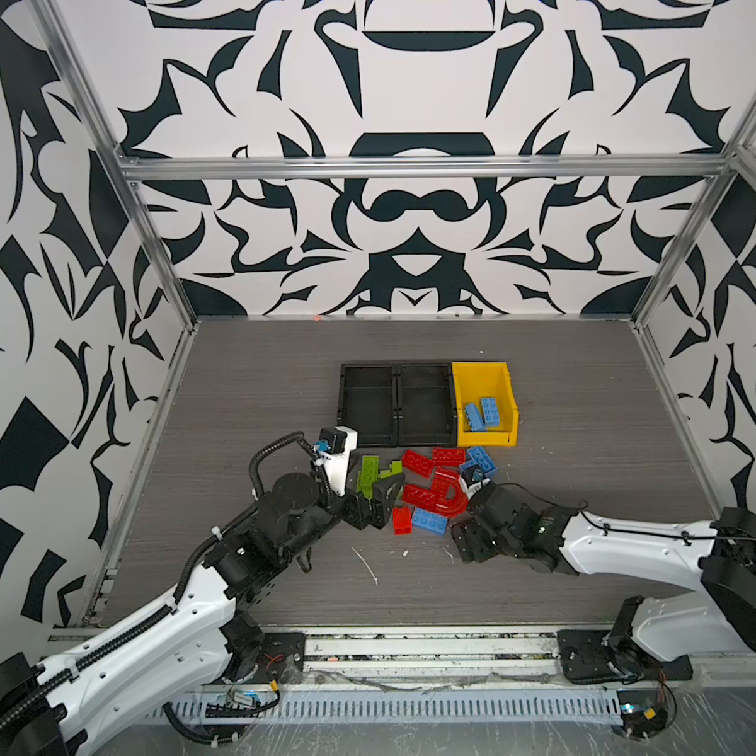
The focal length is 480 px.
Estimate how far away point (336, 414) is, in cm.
95.9
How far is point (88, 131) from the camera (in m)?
0.879
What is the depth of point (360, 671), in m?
0.747
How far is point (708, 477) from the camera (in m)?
1.017
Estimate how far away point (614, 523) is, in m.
0.579
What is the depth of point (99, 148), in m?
0.907
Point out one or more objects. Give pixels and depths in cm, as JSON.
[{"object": "red lego brick", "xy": [412, 461], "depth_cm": 95.7}]
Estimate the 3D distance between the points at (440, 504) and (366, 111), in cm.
75.6
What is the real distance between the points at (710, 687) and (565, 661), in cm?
21.8
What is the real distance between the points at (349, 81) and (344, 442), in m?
0.639
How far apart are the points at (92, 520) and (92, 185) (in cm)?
62.6
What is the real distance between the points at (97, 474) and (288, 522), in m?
0.556
